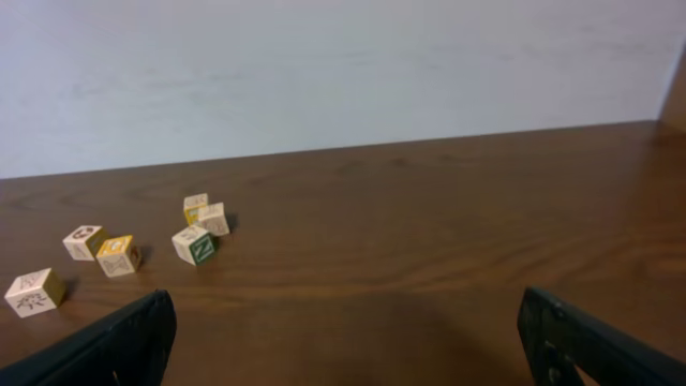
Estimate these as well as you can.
Test: the whitish block located at <194, 246> width greater than 8 cm? (yes/no)
No
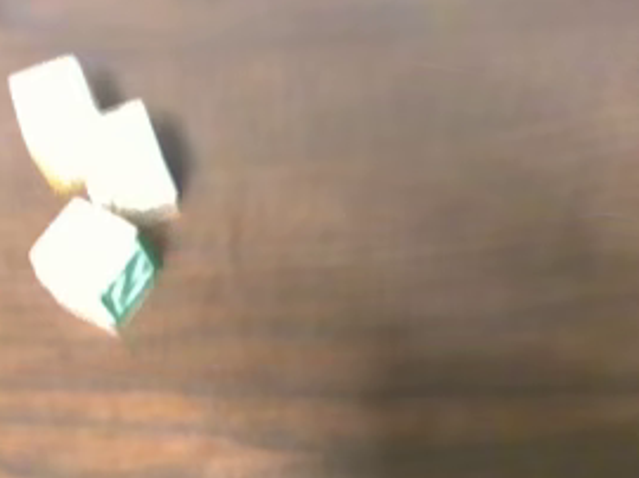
Test: the whitish cube located at <53, 95> width greater than 5 cm? (yes/no)
No
